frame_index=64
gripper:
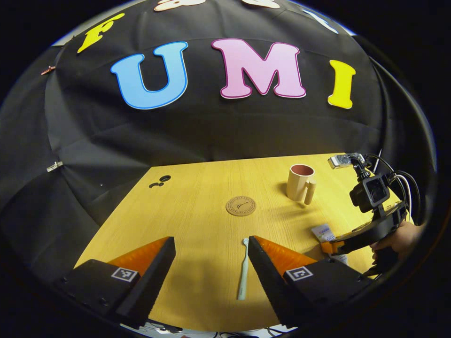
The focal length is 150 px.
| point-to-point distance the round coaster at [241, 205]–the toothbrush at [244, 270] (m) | 0.214 |
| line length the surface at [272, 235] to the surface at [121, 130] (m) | 0.717 |
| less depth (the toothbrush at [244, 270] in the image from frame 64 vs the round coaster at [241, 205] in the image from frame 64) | toothbrush |
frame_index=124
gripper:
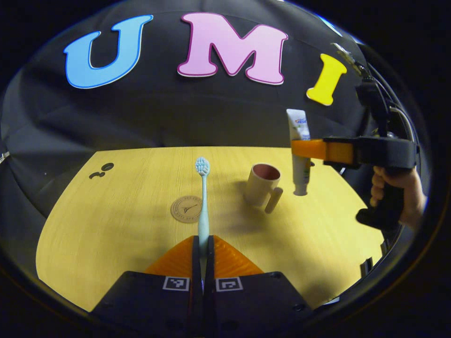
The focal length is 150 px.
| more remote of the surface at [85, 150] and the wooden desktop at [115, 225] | surface at [85, 150] |
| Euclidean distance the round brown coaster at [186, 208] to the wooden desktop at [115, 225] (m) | 0.182 |
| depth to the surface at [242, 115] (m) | 0.532 |
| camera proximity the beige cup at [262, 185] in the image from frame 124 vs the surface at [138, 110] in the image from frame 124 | beige cup at [262, 185] in the image from frame 124 |
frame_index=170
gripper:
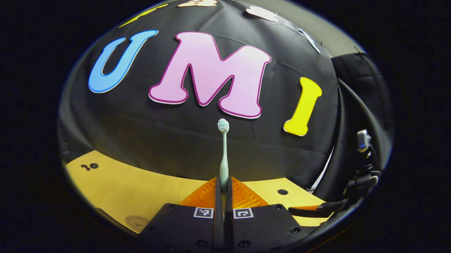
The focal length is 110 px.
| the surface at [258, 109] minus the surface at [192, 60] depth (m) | 0.101 |
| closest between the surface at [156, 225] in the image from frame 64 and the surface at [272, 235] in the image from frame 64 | surface at [272, 235] in the image from frame 64 |
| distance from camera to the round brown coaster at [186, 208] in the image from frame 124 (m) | 0.340 |
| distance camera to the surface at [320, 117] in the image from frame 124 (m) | 0.570 |
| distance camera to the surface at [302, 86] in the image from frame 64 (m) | 0.487 |
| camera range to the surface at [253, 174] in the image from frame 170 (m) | 0.456 |
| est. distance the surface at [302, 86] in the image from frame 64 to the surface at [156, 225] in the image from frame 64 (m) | 0.785 |
